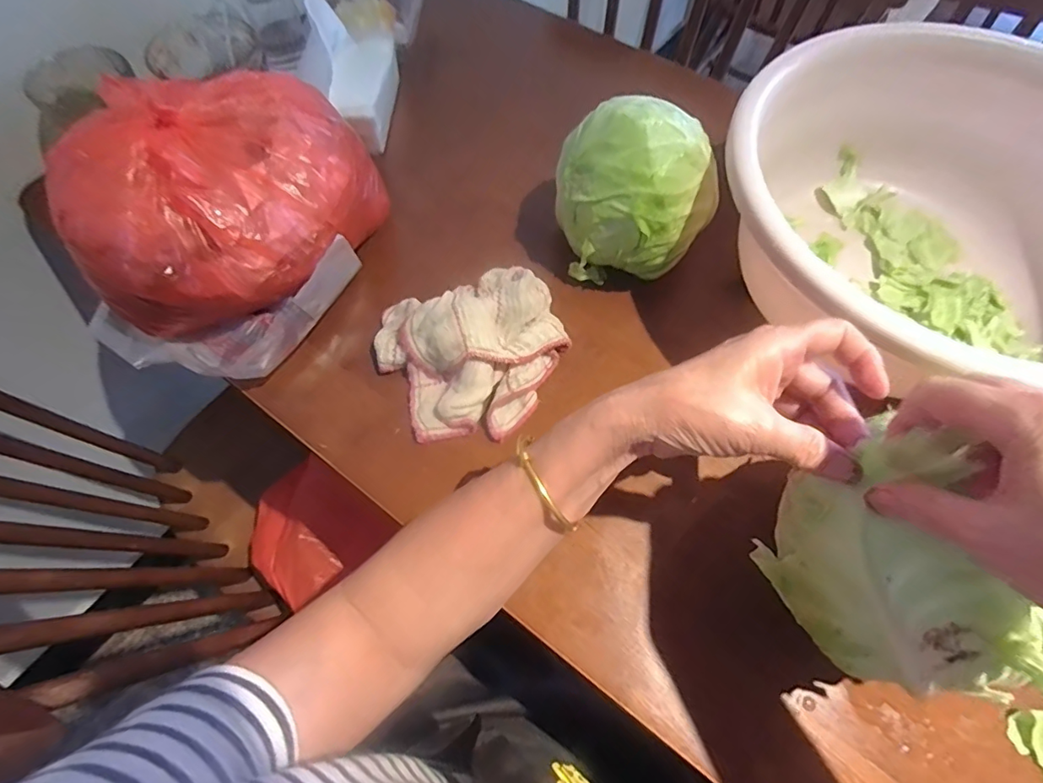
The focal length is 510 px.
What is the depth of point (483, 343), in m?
0.38
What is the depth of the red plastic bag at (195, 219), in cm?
40.3
